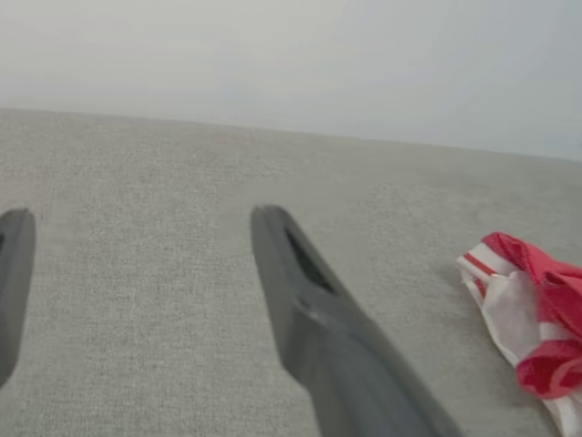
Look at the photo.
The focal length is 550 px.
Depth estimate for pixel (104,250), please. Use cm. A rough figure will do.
31 centimetres.

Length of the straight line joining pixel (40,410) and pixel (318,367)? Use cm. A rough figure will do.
20 centimetres.

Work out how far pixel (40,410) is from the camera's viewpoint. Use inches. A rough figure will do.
9 inches.

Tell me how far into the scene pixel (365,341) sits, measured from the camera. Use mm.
76 millimetres.

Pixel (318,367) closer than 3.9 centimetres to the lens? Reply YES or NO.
NO.

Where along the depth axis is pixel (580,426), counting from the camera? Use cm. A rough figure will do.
29 centimetres.

